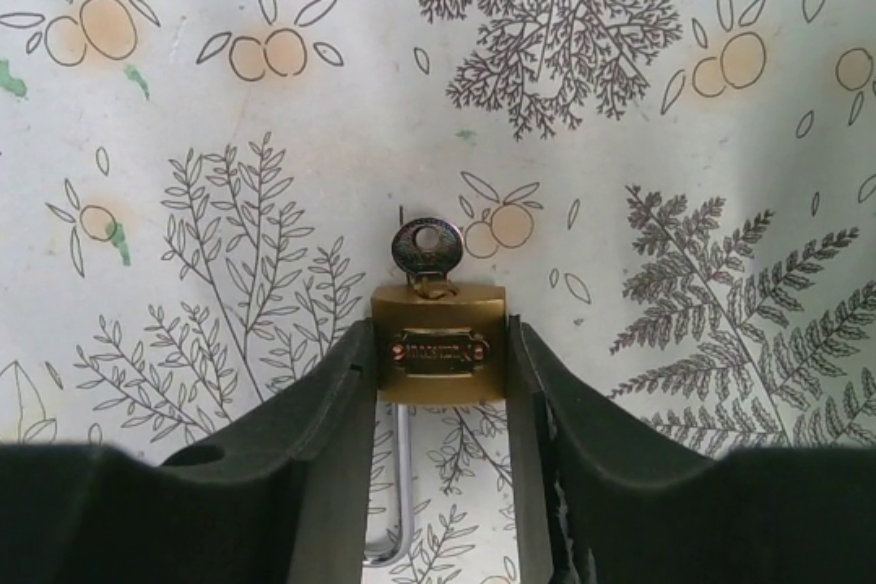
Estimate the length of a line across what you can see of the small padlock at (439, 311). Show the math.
Real size ≈ 4.2 cm
Opposite edges: (439, 220), (439, 404)
Size in the image = 404 - 220 = 184 px
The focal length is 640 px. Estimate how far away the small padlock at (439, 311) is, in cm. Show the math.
Depth = focal length * real size / size in the image = 640 * 4.2 / 184 = 14.6 cm
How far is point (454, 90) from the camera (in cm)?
13.5
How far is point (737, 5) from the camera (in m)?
0.130
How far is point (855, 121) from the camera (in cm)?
13.7
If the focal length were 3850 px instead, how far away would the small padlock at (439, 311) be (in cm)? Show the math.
Depth = focal length * real size / size in the image = 3850 * 4.2 / 184 = 87.9 cm
